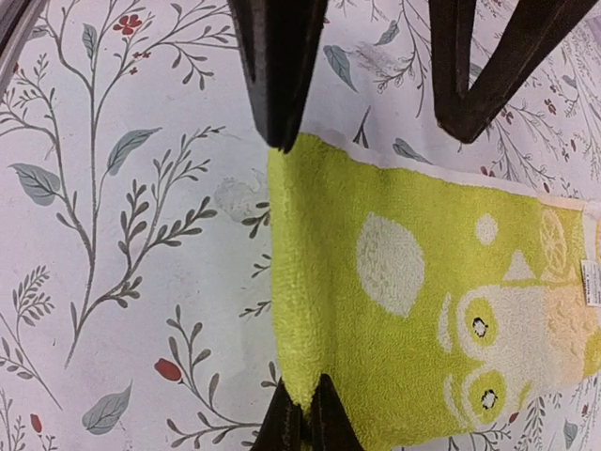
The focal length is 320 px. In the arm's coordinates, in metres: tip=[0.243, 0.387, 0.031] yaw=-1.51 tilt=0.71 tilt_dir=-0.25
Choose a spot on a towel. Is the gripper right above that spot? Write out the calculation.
Towel: at (426, 282)
Spot straight below the gripper: (291, 372)
Offset right in the image ~ 0.059 m
Offset up in the image ~ 0.033 m
Image right, in the arm's axes = (cos(yaw), sin(yaw)) = (cos(-1.51), sin(-1.51)) = (0.061, -0.998)
Image up, in the arm's axes = (-sin(yaw), cos(yaw)) = (0.998, 0.061)
Move = offset right * image right + offset up * image up = 0.059 * (0.061, -0.998) + 0.033 * (0.998, 0.061) = (0.037, -0.057) m
New position = tip + move = (0.243, 0.387) + (0.037, -0.057) = (0.280, 0.330) m
Distance to move = sqrt(0.037**2 + (-0.057)**2) = 0.068 m
Lined up (within 0.02 m)? 0.068 >= 0.02, so no
